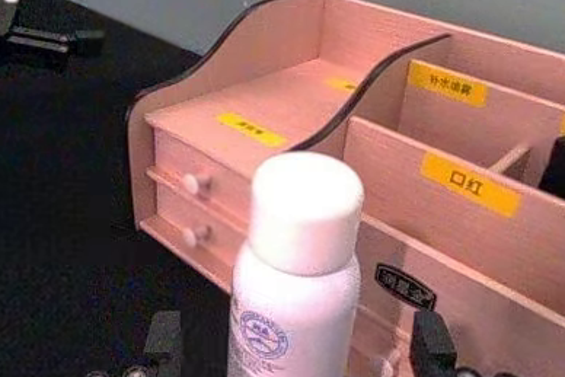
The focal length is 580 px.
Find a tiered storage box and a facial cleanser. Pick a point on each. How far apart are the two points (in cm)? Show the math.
Tiered storage box: at (289, 112), depth ≈ 37.1 cm
Facial cleanser: at (289, 309), depth ≈ 18.0 cm
Offset across the image ≈ 7.4 cm
Depth offset = 37.1 - 18.0 = 19.1 cm
Distance = sqrt(offset across the image^2 + depth offset^2) = sqrt(7.4^2 + 19.1^2) = 20.5 cm
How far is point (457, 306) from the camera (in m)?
0.238
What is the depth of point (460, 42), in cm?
37.8
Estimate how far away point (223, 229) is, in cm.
34.4
